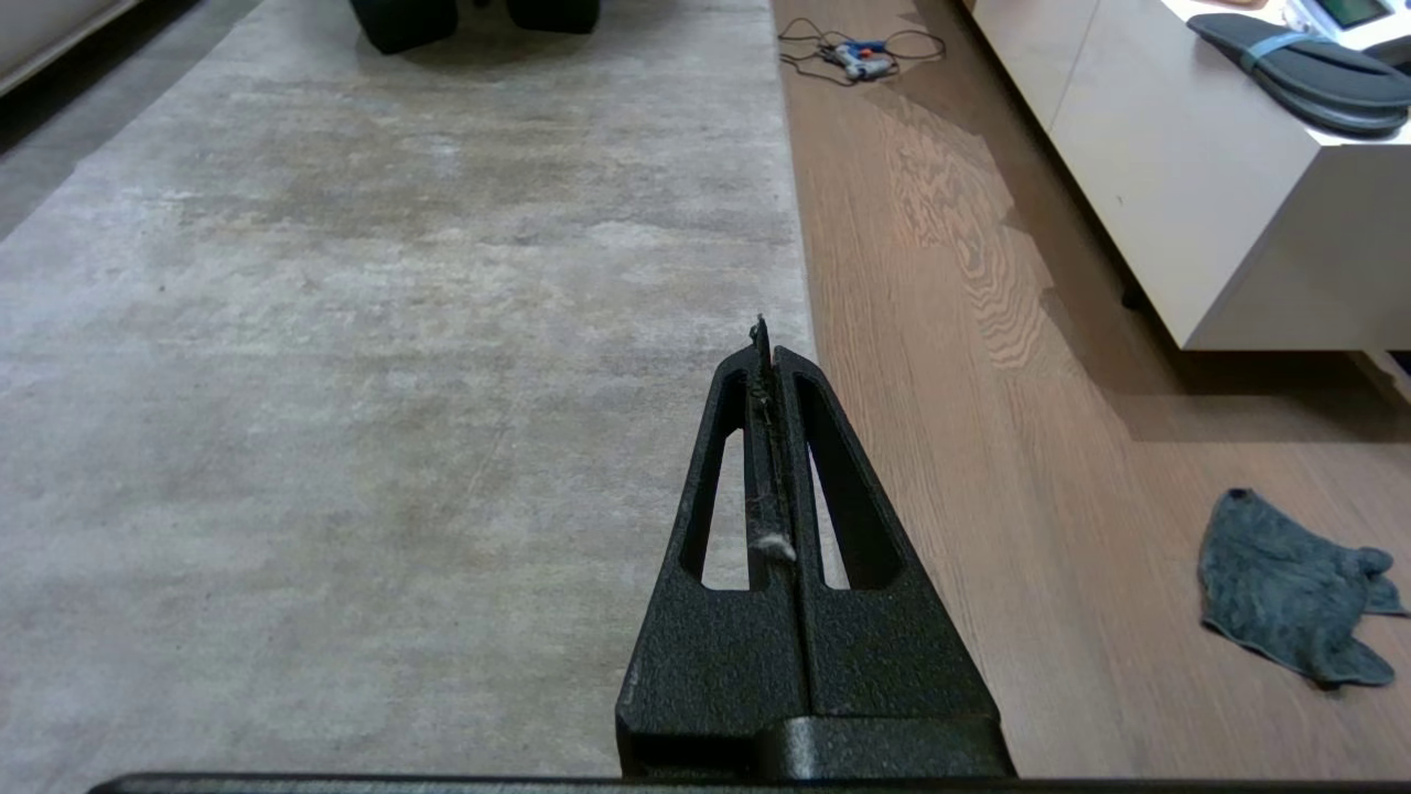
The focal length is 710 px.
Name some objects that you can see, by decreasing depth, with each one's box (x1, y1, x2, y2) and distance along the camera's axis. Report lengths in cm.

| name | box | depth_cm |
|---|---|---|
| white cabinet | [974, 0, 1411, 350] | 81.3 |
| dark gray cloth | [1198, 489, 1408, 686] | 80.6 |
| black folded strap | [1187, 13, 1411, 137] | 72.8 |

